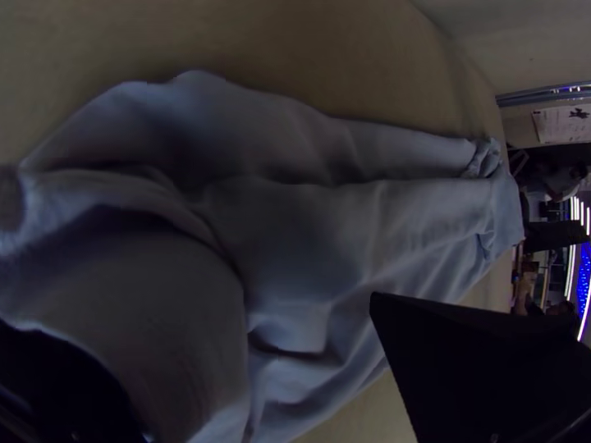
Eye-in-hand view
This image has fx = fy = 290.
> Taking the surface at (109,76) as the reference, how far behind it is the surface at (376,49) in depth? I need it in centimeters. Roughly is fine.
12 cm
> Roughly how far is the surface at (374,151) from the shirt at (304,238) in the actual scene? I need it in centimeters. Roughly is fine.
10 cm
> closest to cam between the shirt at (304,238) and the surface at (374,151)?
the shirt at (304,238)
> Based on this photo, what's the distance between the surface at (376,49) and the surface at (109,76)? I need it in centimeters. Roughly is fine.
20 cm
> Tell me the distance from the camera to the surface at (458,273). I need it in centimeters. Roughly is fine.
26 cm
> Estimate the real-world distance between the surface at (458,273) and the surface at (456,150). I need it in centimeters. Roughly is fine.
13 cm
